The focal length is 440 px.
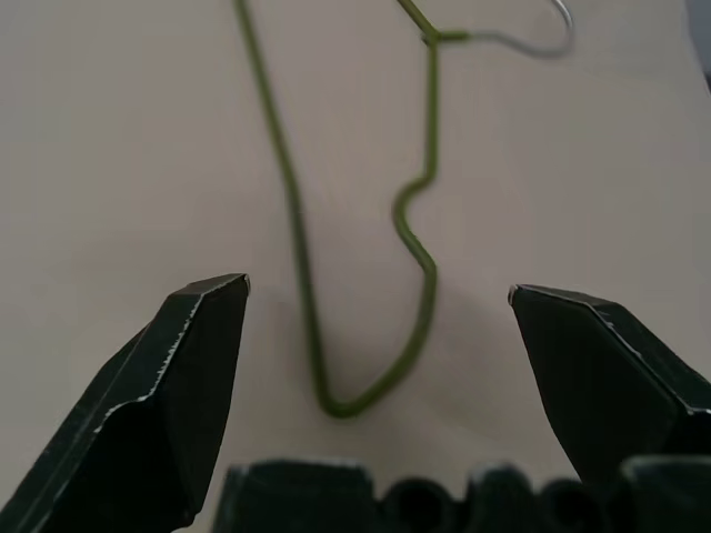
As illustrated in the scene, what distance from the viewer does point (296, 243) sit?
0.158 metres

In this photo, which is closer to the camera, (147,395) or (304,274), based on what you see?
(147,395)

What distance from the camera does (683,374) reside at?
6.0 centimetres

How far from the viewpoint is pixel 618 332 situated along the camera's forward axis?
67mm

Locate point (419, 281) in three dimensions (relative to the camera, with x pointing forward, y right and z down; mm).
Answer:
(164, 26, 6)

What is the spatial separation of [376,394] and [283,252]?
0.190 ft

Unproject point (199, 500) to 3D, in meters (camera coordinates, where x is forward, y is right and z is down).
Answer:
(0.068, -0.024, 0.037)

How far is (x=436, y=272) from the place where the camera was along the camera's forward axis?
16.7 centimetres

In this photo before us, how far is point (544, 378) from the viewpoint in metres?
0.087

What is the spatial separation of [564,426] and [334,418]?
72 mm

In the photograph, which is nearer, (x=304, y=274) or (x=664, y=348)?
(x=664, y=348)

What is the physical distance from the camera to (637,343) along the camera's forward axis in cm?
6.5

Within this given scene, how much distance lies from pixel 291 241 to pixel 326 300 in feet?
0.082

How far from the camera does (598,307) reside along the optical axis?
0.072 m

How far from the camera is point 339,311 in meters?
0.152

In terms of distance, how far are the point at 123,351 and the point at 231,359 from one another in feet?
0.093
